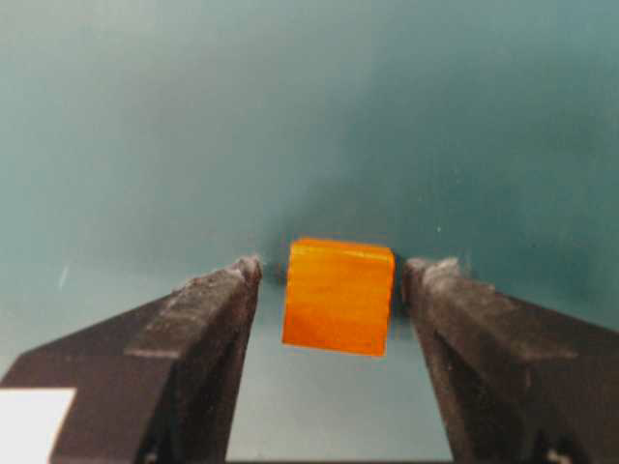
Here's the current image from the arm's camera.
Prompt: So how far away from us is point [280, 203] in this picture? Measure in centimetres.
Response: 16.6cm from the camera.

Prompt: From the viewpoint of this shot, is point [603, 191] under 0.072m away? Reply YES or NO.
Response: NO

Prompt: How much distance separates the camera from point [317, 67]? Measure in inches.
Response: Looks like 6.2in.

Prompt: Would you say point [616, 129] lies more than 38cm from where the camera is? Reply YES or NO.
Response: NO

